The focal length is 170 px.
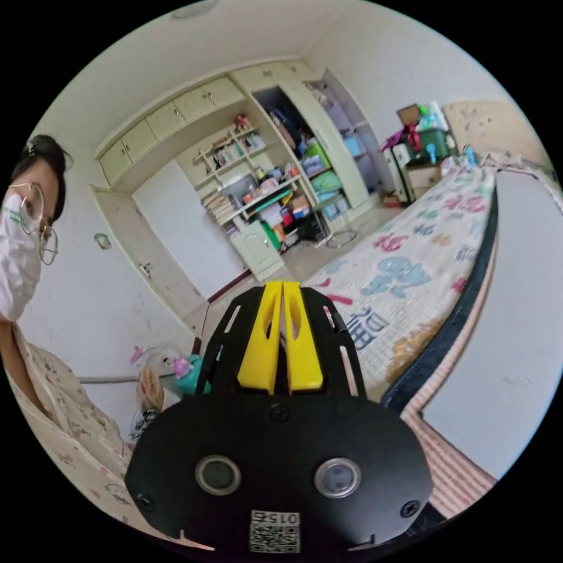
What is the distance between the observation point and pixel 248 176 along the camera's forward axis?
2.785m

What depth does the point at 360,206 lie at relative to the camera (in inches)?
112.77

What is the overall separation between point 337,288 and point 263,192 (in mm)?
2572

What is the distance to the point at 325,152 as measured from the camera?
235.3 centimetres

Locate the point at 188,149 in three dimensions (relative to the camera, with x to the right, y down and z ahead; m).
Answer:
(-1.879, -2.836, 2.412)

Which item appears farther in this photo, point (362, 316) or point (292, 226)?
point (292, 226)

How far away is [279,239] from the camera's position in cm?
302.5

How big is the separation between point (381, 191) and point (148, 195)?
5004mm

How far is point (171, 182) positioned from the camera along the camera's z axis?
8.459ft

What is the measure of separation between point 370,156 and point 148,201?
475.7 centimetres

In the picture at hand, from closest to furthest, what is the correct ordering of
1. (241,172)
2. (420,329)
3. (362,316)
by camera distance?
(420,329)
(362,316)
(241,172)

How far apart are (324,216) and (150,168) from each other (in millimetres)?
3579

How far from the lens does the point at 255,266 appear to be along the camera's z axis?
109.15 inches

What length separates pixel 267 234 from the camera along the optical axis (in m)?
2.680

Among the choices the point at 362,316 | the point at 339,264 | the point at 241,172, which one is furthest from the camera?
the point at 241,172

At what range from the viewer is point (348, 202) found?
284.3 cm

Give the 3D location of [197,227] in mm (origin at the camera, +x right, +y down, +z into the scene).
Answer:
(-1651, -1205, 3006)

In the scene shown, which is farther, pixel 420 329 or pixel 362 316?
pixel 362 316

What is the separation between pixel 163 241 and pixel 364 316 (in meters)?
3.793

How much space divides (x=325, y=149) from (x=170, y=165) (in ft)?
10.100

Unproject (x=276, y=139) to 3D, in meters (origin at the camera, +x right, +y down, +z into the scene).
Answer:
(-0.054, -2.629, 2.276)

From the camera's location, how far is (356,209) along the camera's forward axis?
2865 millimetres
